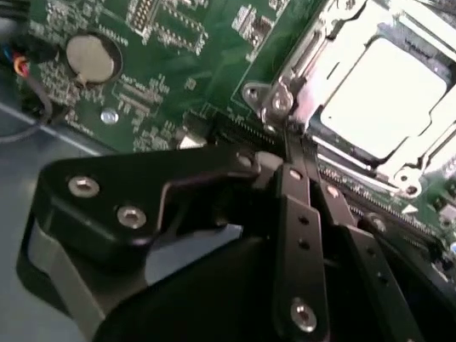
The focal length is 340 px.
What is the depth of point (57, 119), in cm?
15.3
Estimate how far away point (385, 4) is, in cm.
12.6
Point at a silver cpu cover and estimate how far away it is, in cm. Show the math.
Location: (409, 116)
Edge pixels: (342, 156), (430, 11)
Size in the image = sqrt((430 - 342)^2 + (156 - 11)^2) = 170 px
Real size: about 6.8 cm
Depth = focal length * real size / size in the image = 340 * 6.8 / 170 = 13.6 cm
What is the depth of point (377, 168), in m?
0.158
